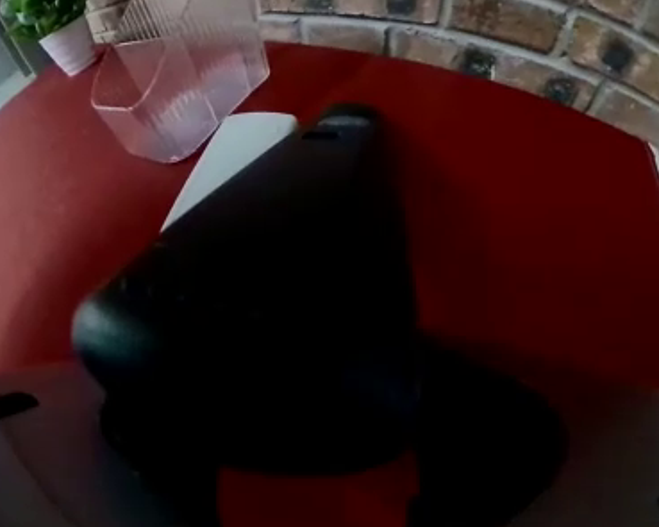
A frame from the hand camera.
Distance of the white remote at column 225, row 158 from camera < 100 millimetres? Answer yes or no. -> no
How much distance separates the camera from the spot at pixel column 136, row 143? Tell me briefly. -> Depth: 168 millimetres.
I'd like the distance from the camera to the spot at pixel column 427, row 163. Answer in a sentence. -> The camera is 161 millimetres from the spot at pixel column 427, row 163.
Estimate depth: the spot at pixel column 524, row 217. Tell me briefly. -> 139 millimetres or so.
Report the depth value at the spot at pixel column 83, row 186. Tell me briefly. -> 183 millimetres.
